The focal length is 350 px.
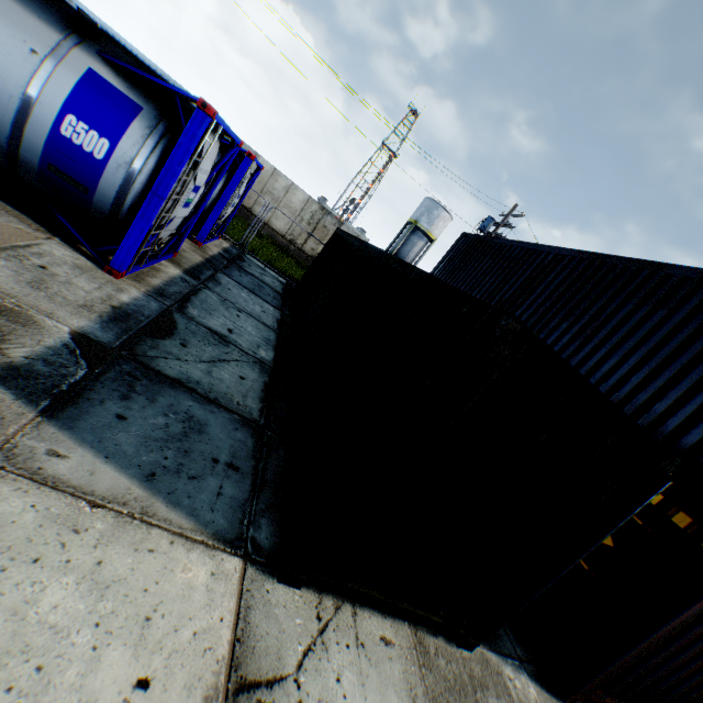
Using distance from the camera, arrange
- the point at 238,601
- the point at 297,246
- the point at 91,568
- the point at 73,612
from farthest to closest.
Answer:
the point at 297,246, the point at 238,601, the point at 91,568, the point at 73,612

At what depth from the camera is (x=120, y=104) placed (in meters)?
5.00

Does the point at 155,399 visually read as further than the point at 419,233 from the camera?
No

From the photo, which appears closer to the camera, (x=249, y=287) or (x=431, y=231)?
(x=249, y=287)

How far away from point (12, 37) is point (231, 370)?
512cm

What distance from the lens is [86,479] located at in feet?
9.14

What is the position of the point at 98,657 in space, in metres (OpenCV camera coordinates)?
(-1.45, 1.75, 2.02)

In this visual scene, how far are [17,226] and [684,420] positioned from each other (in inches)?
391

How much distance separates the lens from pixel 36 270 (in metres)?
4.53

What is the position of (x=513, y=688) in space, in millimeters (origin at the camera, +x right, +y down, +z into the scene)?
(1824, 3790, 3957)

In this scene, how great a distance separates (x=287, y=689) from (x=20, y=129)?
7.24m

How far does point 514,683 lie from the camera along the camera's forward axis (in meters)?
4.02

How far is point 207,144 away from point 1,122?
267 centimetres

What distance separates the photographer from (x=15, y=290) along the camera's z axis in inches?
157

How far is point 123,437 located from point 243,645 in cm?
205

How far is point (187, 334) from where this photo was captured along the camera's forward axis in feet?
18.7

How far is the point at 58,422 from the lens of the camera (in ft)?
9.94

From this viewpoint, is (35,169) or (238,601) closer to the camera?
(238,601)

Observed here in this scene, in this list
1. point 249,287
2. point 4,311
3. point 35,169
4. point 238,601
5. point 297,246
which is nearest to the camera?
point 238,601

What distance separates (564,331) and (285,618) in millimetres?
7424

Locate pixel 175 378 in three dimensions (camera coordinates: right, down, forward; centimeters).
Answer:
(-229, 35, 457)

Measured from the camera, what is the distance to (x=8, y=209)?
529 centimetres

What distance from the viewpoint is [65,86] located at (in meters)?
4.78
